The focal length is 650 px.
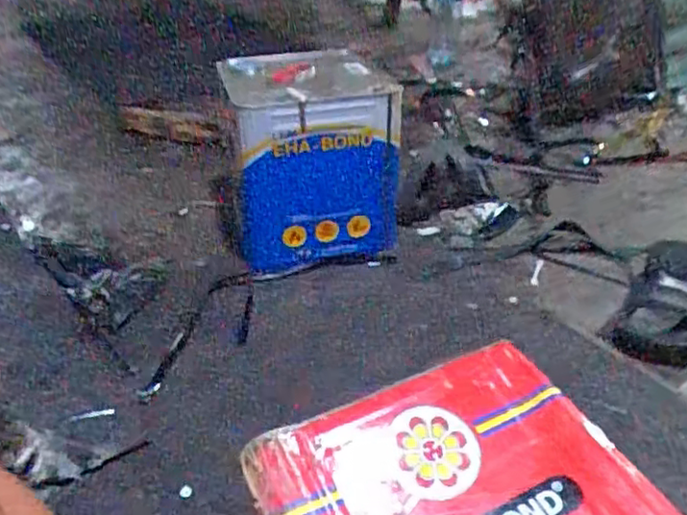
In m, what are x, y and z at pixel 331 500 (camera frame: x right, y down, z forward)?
(-0.008, 0.159, 0.425)

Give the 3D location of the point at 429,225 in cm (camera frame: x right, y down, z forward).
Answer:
(14.3, -5.3, 106.8)

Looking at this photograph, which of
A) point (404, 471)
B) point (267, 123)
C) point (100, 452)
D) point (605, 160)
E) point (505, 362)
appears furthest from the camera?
point (605, 160)

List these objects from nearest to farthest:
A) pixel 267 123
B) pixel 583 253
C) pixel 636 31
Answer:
pixel 267 123 < pixel 583 253 < pixel 636 31

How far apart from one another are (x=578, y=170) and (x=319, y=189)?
2.027 feet

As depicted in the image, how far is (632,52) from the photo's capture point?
1522 mm

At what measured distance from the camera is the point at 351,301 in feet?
3.286

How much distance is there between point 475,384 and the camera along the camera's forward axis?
486mm

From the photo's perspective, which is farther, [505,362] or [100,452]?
[100,452]

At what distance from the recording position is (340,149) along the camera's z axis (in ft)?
2.968

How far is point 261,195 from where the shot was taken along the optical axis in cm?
88.2

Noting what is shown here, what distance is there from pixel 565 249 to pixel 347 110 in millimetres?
423

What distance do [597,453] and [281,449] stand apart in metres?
0.217

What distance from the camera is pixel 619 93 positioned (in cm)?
156.1

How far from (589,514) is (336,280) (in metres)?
0.611

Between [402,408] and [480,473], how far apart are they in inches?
2.73

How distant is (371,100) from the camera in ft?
2.883

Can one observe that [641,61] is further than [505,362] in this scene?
Yes

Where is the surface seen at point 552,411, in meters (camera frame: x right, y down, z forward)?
(0.152, 0.112, 0.471)

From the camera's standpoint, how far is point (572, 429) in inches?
18.15

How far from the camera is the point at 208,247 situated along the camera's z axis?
90.7 centimetres

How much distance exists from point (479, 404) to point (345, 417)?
0.100m

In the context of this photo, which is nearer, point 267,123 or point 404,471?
point 404,471
